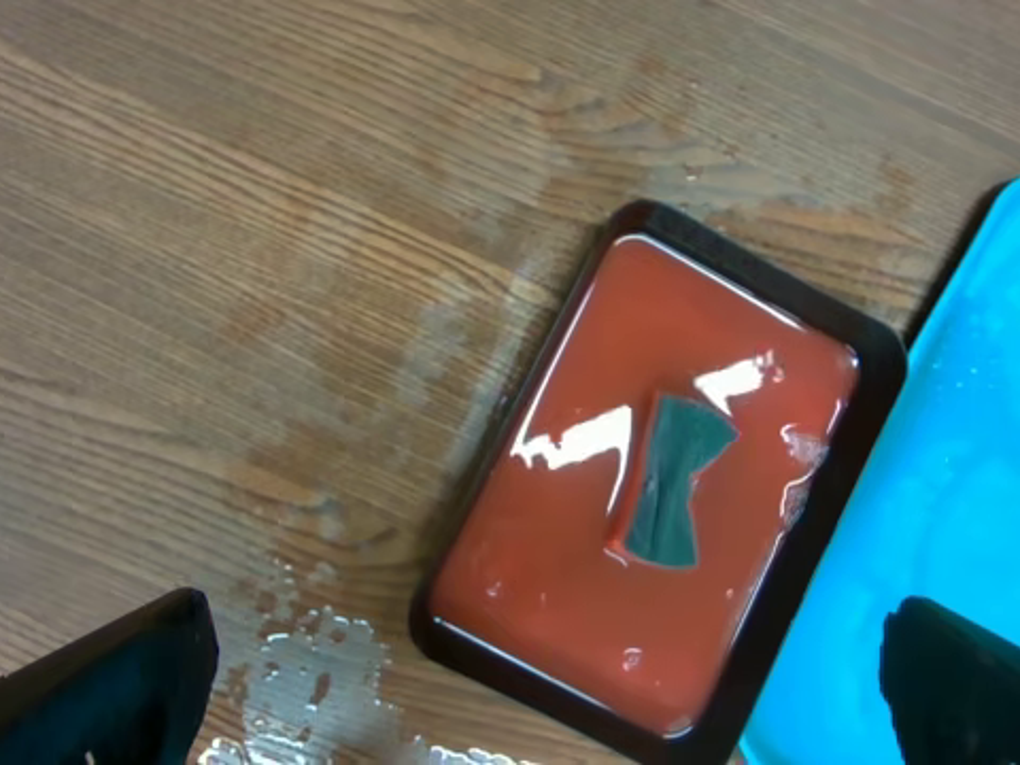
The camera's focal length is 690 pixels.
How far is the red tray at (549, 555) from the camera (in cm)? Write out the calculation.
True size ≈ 27.9 cm
Edges: (552, 717), (762, 262)
Apparent size = √((762 − 552)² + (717 − 262)²) = 501 px
Distance from the camera = focal length × true size ÷ apparent size = 690 × 27.9 ÷ 501 = 38.4 cm
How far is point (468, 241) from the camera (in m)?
0.40
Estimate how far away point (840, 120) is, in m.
0.43
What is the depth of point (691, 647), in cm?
39.2
